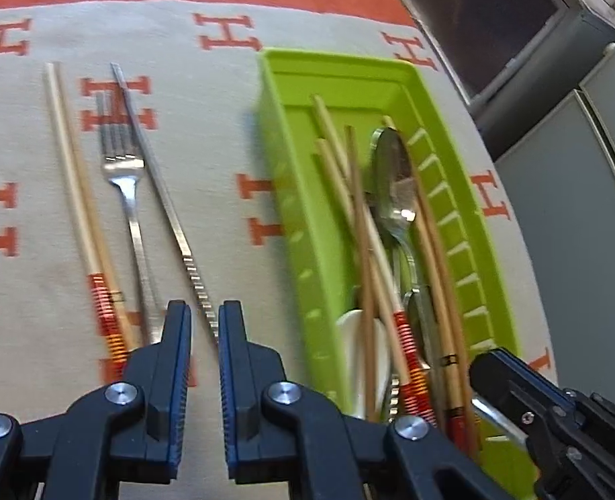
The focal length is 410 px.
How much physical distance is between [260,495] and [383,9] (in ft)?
1.362

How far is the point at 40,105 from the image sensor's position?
20.4 centimetres

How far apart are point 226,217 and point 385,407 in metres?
0.135

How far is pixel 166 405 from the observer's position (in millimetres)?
78

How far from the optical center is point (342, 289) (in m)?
0.233

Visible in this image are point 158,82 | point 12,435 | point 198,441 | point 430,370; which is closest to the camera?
point 12,435

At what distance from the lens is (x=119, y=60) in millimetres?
235

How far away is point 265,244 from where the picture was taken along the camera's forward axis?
229 millimetres

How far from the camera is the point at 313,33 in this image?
30.9 cm

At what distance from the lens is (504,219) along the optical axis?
0.310 meters

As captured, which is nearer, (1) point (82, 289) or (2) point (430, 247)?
(1) point (82, 289)

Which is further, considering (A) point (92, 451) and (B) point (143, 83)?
(B) point (143, 83)

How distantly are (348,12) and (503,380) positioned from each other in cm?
32.9

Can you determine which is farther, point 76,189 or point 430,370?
point 430,370

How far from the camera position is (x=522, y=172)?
65.4 centimetres

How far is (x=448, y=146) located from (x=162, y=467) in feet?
0.788

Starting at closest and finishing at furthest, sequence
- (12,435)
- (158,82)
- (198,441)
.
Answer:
(12,435) < (198,441) < (158,82)

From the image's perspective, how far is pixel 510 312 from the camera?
0.216 m

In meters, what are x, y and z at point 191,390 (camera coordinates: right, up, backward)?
(-0.053, -0.070, -0.188)

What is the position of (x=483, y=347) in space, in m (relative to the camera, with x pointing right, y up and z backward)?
(0.110, -0.060, -0.232)

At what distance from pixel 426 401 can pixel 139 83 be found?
0.258 meters

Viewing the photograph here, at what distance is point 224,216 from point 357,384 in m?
0.115

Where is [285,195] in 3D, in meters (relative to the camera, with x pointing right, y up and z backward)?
(-0.012, 0.029, -0.221)
